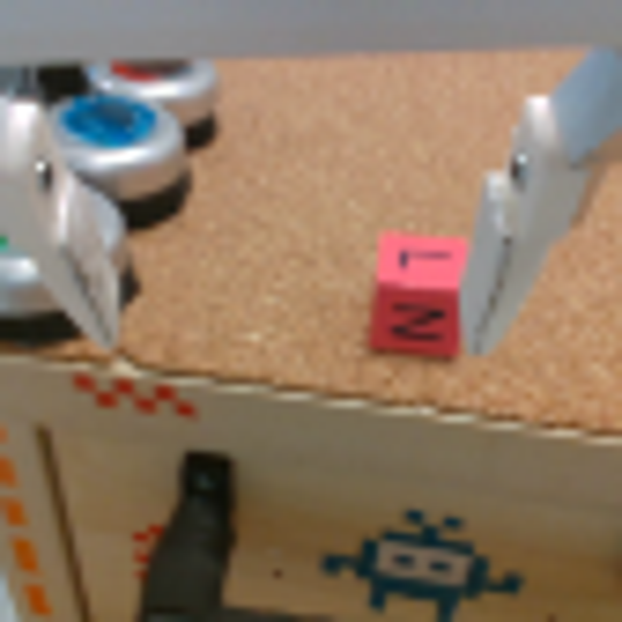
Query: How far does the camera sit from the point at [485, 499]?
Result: 12.5 inches
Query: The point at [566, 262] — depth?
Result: 14.3 inches
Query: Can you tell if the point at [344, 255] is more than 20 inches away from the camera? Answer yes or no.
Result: no
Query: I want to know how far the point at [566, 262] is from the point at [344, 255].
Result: 4.1 inches
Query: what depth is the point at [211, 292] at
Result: 13.2 inches
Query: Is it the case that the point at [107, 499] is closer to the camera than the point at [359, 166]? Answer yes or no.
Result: yes
